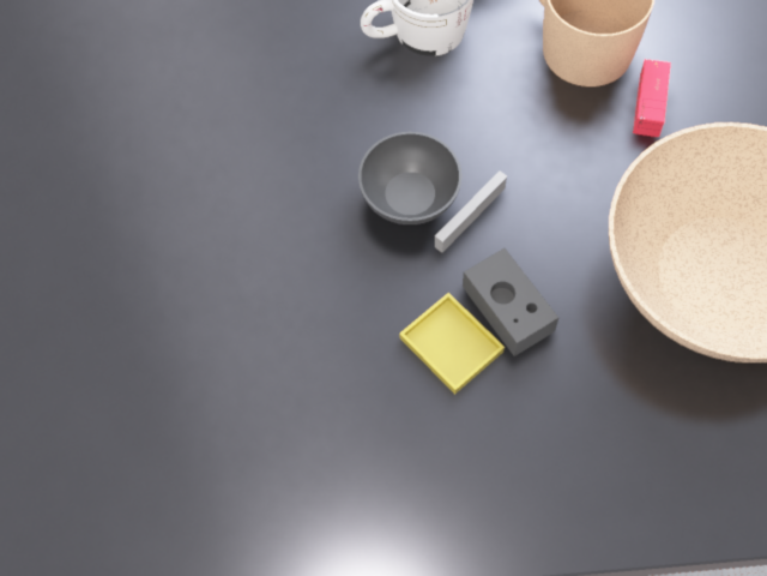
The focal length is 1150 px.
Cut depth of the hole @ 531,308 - 17 mm
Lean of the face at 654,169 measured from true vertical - 27 degrees
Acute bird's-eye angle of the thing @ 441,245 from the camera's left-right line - 48 degrees
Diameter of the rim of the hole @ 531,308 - 10 mm
